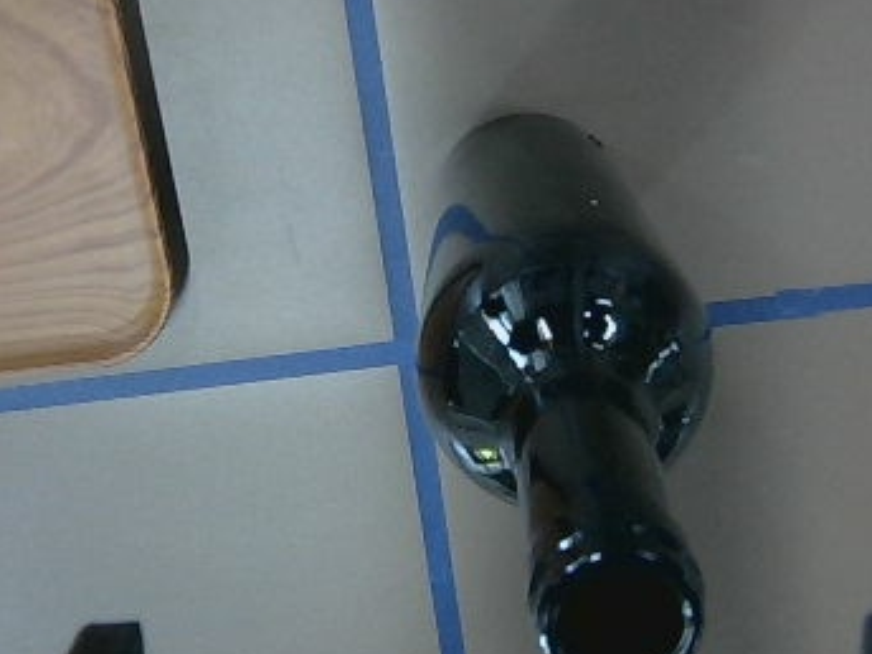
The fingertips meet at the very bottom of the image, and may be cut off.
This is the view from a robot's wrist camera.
Question: How big is the sideways gap from the hand to the bottle, and which way?
1) 2 cm to the left 2) 2 cm to the right
Answer: 2) 2 cm to the right

Question: Up or down, and how much, to bring the fingers in line with the bottle in the wrist camera picture?
1) 2 cm down 2) 2 cm up
Answer: 2) 2 cm up

Question: What forward advance puts the fingertips level with the bottle?
1) 17 cm 2) 7 cm 3) 11 cm
Answer: 3) 11 cm

